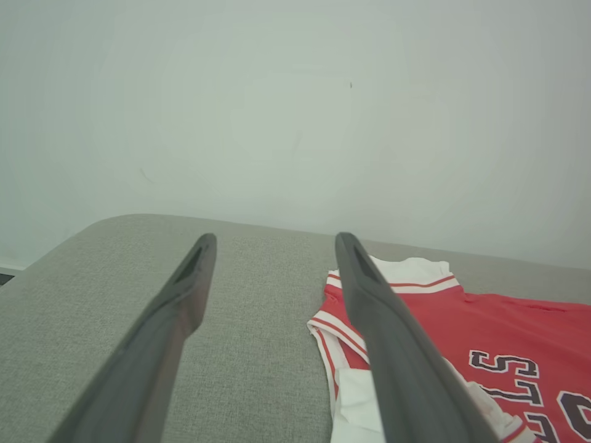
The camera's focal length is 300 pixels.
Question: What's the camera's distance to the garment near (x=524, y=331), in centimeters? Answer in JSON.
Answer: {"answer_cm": 33}

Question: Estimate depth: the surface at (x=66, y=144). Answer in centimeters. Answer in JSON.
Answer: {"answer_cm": 60}

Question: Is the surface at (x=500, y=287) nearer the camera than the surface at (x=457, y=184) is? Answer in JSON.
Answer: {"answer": true}

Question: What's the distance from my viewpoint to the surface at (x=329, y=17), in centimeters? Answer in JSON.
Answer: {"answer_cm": 55}

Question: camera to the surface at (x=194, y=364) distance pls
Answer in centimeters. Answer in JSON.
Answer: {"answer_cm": 24}

